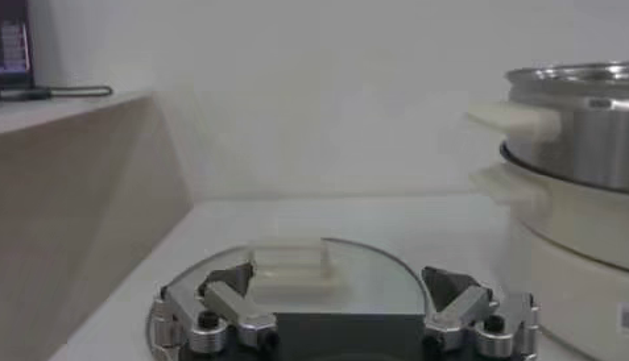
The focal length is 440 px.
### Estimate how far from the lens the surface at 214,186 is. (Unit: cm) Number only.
78.8

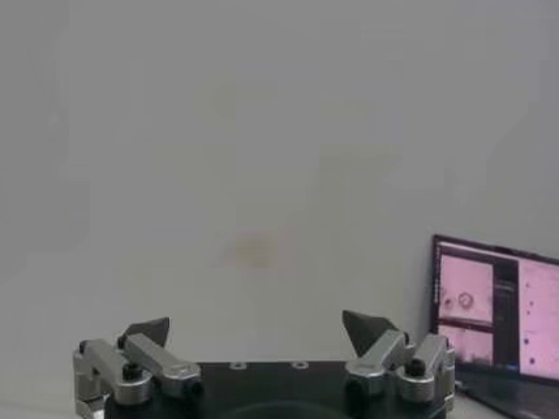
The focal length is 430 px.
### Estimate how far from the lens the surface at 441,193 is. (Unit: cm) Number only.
87.8

